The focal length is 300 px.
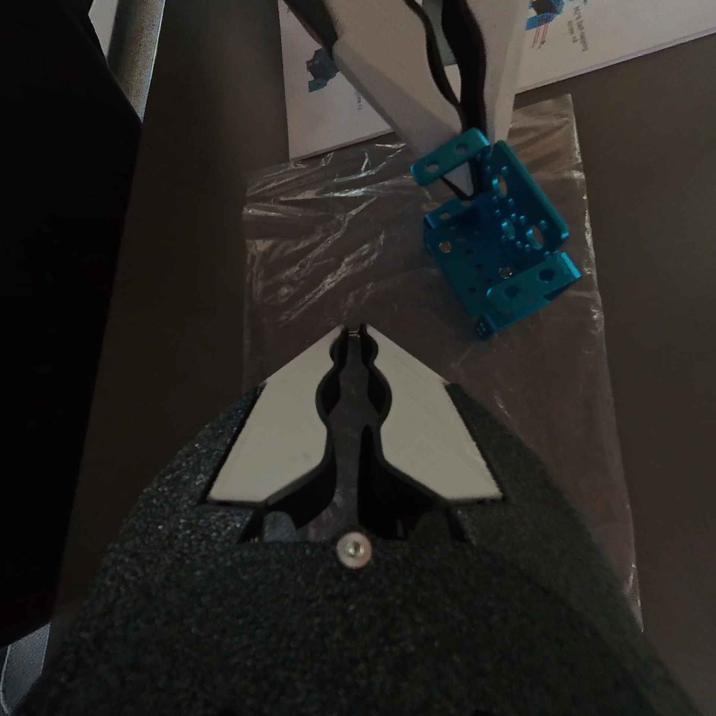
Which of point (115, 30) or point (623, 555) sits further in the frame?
point (115, 30)

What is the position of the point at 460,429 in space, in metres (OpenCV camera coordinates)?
(0.027, 0.019, 0.080)

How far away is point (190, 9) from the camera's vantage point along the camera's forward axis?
216 millimetres

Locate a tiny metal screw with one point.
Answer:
[353, 331]

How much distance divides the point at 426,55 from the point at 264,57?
16.9 cm

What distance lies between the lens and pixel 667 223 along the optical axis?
128mm

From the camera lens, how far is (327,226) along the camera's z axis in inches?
6.64

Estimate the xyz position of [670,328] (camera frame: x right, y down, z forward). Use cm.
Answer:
(12.8, -1.2, 12.3)

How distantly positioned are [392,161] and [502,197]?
86mm

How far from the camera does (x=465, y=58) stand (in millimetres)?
95

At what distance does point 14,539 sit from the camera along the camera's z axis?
0.560ft

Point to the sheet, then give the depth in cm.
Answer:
(317,240), 16.9 cm

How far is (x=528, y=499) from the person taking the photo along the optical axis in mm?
63

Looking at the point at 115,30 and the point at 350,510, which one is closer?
the point at 350,510

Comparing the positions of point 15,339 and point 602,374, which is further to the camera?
point 15,339

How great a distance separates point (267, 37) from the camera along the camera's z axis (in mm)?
195

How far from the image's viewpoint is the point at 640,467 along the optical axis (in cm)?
12.0

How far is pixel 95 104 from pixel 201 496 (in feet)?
0.890

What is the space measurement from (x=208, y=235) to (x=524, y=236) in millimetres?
178
